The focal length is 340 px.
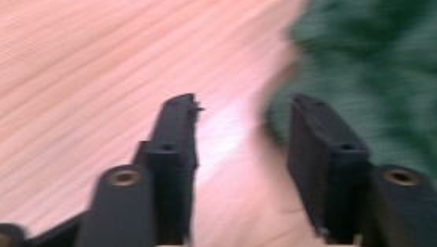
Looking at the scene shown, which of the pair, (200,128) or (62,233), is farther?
(200,128)

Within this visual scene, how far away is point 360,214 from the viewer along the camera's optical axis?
0.249ft

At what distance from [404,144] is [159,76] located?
0.12 meters

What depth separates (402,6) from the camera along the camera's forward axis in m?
0.15

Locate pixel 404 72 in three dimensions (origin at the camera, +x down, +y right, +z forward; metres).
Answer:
(-0.023, 0.082, 0.153)

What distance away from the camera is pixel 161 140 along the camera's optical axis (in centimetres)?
7.9

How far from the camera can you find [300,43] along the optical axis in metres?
0.15

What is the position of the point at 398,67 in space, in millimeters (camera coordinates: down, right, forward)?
(-25, 79, 152)

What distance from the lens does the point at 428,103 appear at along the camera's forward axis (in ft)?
0.50

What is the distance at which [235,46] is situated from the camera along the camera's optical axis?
19.9 cm

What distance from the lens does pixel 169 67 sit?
0.19m

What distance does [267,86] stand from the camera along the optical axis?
19.1 centimetres

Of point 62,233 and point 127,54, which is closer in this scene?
point 62,233

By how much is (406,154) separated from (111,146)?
5.27 inches

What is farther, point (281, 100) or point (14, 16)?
point (14, 16)

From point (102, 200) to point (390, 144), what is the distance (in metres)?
0.13

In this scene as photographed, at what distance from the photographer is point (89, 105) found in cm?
17.2

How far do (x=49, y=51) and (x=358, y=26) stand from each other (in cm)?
15.6

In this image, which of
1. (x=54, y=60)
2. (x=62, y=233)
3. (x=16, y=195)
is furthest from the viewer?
(x=54, y=60)

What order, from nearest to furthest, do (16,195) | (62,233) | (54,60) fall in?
1. (62,233)
2. (16,195)
3. (54,60)

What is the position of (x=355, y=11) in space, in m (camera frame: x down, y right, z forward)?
(-0.049, 0.060, 0.150)

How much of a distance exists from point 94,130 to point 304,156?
0.374ft

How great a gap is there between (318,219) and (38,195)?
126mm
